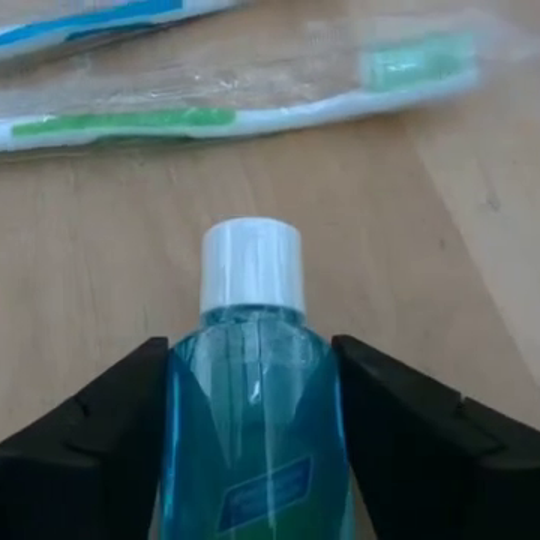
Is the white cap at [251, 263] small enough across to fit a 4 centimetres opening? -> Yes.
